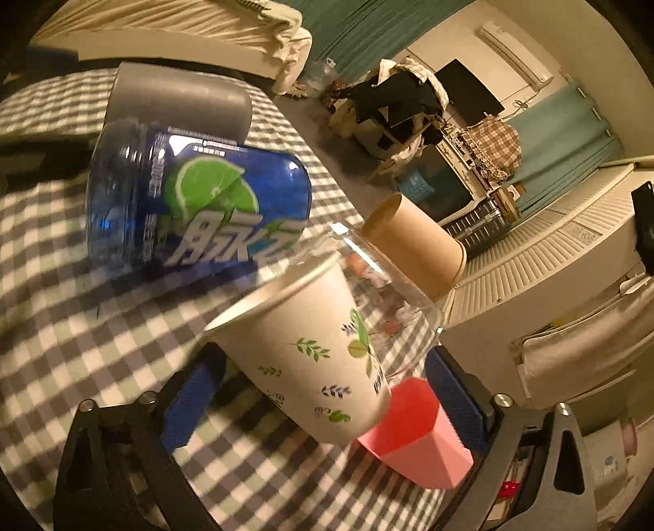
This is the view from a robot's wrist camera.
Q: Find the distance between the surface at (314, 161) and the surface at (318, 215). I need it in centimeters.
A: 9.7
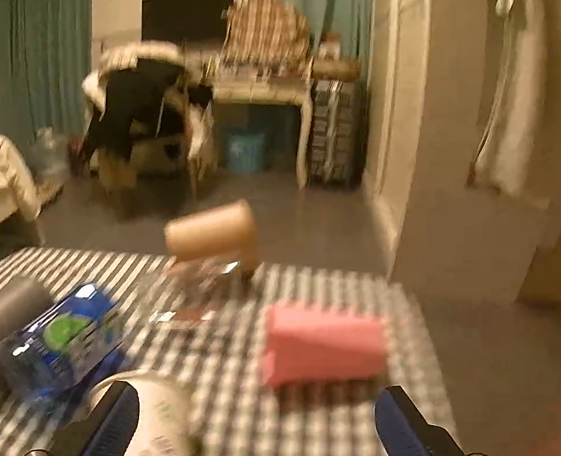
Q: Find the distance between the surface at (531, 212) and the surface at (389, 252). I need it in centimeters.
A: 63.1
